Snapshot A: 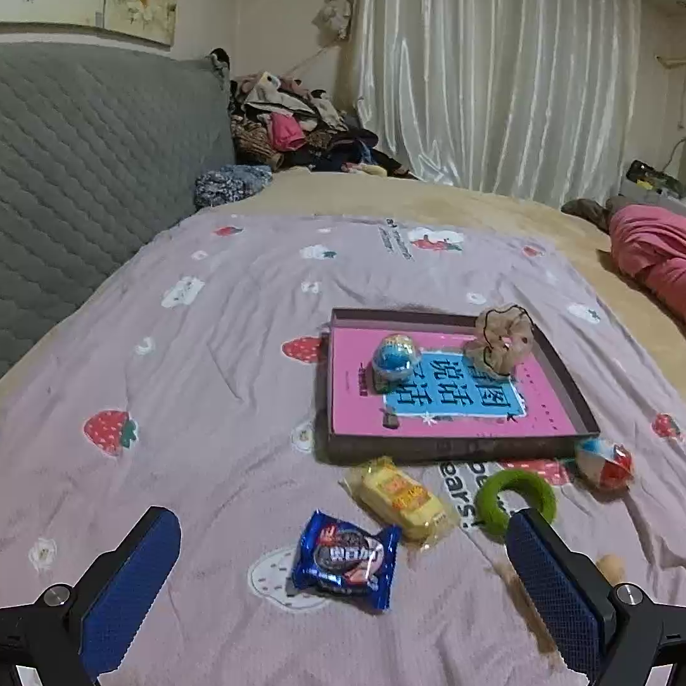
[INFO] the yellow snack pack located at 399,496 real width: 45 millimetres
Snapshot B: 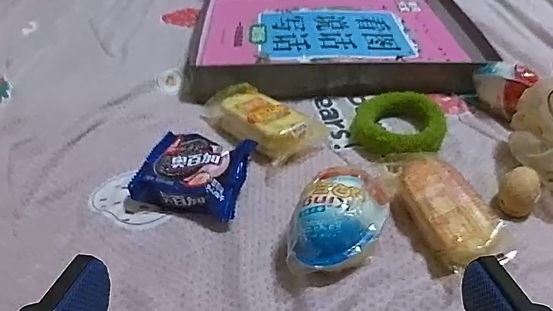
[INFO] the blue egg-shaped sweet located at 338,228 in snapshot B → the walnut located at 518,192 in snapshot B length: 132 millimetres
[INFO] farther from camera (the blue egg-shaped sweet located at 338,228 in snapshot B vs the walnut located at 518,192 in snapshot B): the walnut
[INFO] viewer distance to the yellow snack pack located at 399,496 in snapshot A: 316 millimetres
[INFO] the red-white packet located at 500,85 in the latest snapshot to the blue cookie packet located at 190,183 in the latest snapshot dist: 272 millimetres
